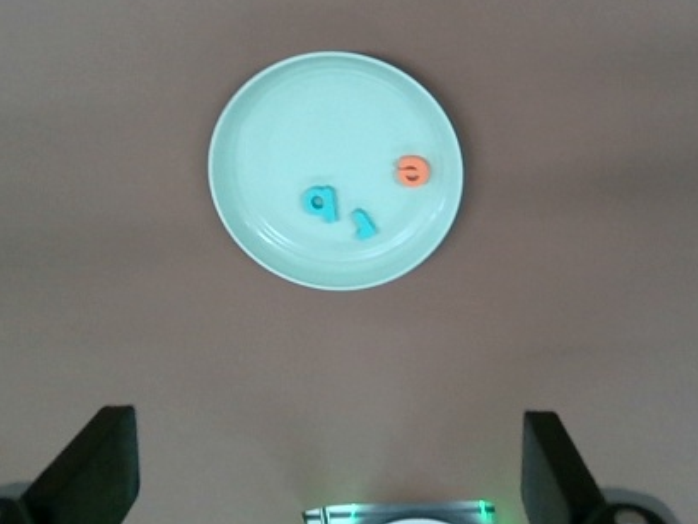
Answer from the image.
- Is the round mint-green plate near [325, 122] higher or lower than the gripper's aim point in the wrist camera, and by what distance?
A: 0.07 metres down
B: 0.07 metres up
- B
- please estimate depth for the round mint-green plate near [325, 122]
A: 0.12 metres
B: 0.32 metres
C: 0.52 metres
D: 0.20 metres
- C
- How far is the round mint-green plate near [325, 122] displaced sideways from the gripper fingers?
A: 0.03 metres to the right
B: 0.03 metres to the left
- B
